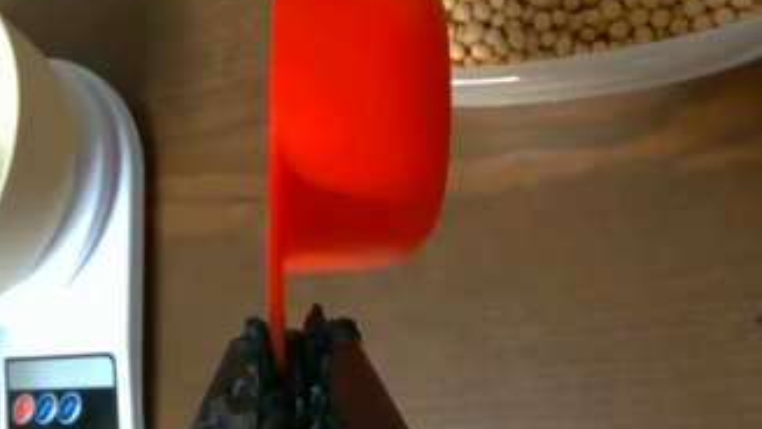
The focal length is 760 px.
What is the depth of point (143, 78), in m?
0.418
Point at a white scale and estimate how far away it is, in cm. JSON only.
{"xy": [15, 378], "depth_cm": 37.1}
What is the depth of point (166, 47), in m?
0.418
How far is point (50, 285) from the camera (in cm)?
36.3
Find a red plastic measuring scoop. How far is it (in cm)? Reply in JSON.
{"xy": [362, 106], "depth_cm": 9.2}
